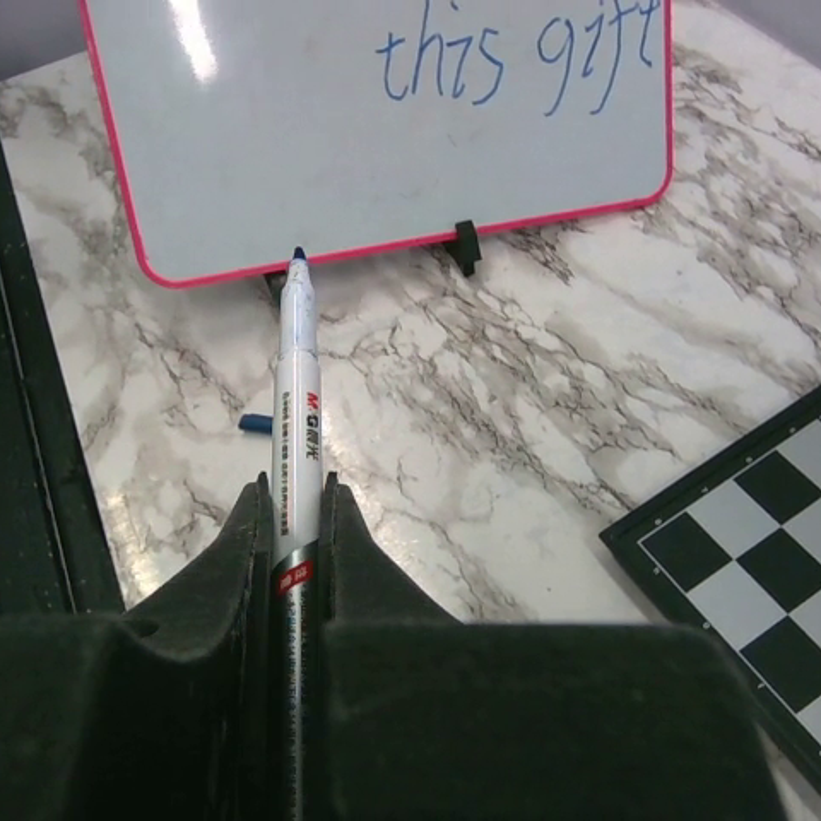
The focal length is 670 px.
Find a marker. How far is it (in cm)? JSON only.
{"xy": [298, 428], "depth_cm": 13.4}
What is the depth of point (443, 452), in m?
0.443
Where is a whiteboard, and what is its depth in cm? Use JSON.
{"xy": [344, 129], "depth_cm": 47.8}
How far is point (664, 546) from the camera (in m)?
0.375
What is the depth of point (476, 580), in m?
0.398
